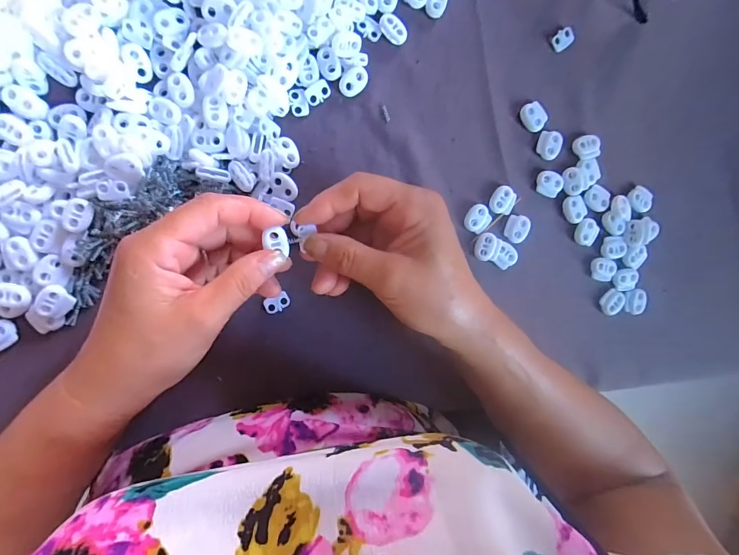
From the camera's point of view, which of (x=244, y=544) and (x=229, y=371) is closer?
(x=244, y=544)

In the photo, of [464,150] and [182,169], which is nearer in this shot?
[182,169]

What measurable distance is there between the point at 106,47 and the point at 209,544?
29.0 cm

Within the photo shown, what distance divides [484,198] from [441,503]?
0.723 feet

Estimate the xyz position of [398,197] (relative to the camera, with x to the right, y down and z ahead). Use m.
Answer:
(0.016, -0.046, 0.217)

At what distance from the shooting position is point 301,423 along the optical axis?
242mm

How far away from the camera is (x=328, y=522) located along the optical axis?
172 mm

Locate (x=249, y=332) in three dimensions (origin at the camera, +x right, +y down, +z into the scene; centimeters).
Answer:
(-8.9, 4.1, 28.3)

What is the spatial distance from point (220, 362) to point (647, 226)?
36.5cm

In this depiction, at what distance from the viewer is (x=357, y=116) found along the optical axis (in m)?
0.283

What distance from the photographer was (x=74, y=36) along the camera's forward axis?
0.234 m

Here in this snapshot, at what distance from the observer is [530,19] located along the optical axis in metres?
0.300

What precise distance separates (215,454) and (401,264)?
0.159m

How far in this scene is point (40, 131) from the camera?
0.247m

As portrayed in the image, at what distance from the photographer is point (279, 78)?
0.265 m

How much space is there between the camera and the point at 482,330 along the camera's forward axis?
23.6cm

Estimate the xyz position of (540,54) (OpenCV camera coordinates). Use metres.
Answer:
(0.134, -0.176, 0.301)

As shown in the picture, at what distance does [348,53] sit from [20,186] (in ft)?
0.760

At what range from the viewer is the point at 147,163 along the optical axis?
0.248m

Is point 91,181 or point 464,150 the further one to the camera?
point 464,150

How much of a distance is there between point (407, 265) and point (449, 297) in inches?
1.24
